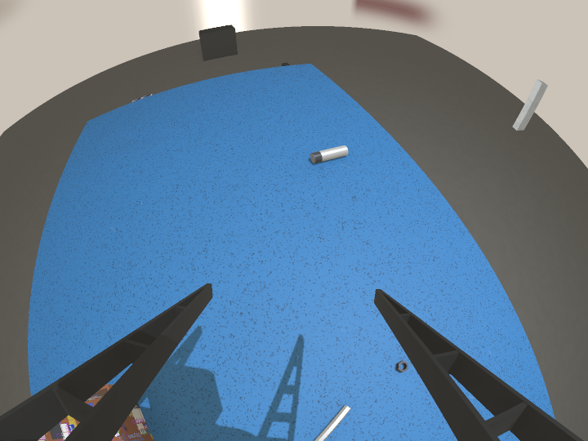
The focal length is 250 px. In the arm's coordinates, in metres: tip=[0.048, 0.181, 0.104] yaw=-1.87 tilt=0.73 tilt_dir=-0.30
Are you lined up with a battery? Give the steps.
Battery: pixel (328, 153)
Where the gripper would land if it went straight down: (291, 331)
Offset right in the picture ≈ 0.039 m
Offset up in the picture ≈ 0.212 m
Picture right, in the arm's axes = (cos(yaw), sin(yaw)) = (cos(-1.87), sin(-1.87)) = (-0.295, -0.956)
Picture up, in the arm's axes = (-sin(yaw), cos(yaw)) = (0.956, -0.295)
Move = offset right * picture right + offset up * picture up = 0.039 * (-0.295, -0.956) + 0.212 * (0.956, -0.295) = (0.191, -0.100) m
Target = tip + move = (0.048, 0.181) + (0.191, -0.100) = (0.239, 0.081) m
Length of the move = sqrt(0.191^2 + (-0.100)^2) = 0.216 m
Lined up (within 0.02 m)? 0.216 >= 0.02, so no
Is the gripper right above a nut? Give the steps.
Nut: pixel (405, 366)
Where the gripper would land if it went straight down: (291, 331)
Offset right in the picture ≈ 0.099 m
Offset up in the picture ≈ -0.036 m
Picture right, in the arm's axes = (cos(yaw), sin(yaw)) = (cos(-1.87), sin(-1.87)) = (-0.295, -0.956)
Picture up, in the arm's axes = (-sin(yaw), cos(yaw)) = (0.956, -0.295)
Move = offset right * picture right + offset up * picture up = 0.099 * (-0.295, -0.956) + (-0.036) * (0.956, -0.295) = (-0.064, -0.084) m
Target = tip + move = (0.048, 0.181) + (-0.064, -0.084) = (-0.016, 0.097) m
Length of the move = sqrt((-0.064)^2 + (-0.084)^2) = 0.106 m
Lined up (within 0.02 m)? 0.106 >= 0.02, so no
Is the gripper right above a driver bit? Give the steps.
Driver bit: pixel (333, 424)
Where the gripper would land if it went straight down: (291, 331)
Offset right in the picture ≈ 0.035 m
Offset up in the picture ≈ -0.081 m
Picture right, in the arm's axes = (cos(yaw), sin(yaw)) = (cos(-1.87), sin(-1.87)) = (-0.295, -0.956)
Picture up, in the arm's axes = (-sin(yaw), cos(yaw)) = (0.956, -0.295)
Move = offset right * picture right + offset up * picture up = 0.035 * (-0.295, -0.956) + (-0.081) * (0.956, -0.295) = (-0.088, -0.010) m
Target = tip + move = (0.048, 0.181) + (-0.088, -0.010) = (-0.040, 0.171) m
Length of the move = sqrt((-0.088)^2 + (-0.010)^2) = 0.089 m
Lined up (within 0.02 m)? 0.089 >= 0.02, so no
